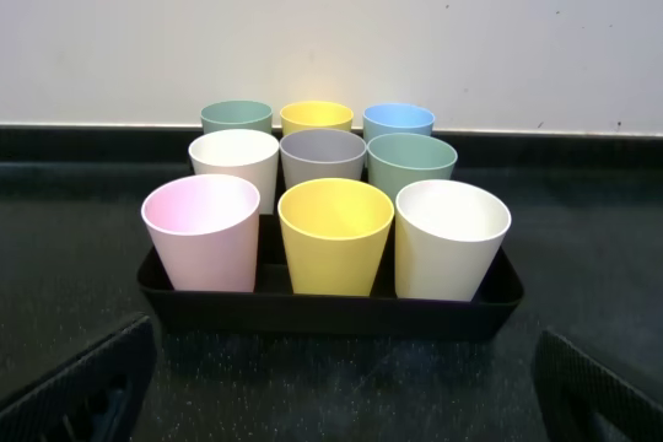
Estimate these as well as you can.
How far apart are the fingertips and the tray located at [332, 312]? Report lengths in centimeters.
roughly 16.9 centimeters
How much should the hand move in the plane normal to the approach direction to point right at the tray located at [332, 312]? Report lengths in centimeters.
left 0.3 centimeters / down 9.7 centimeters
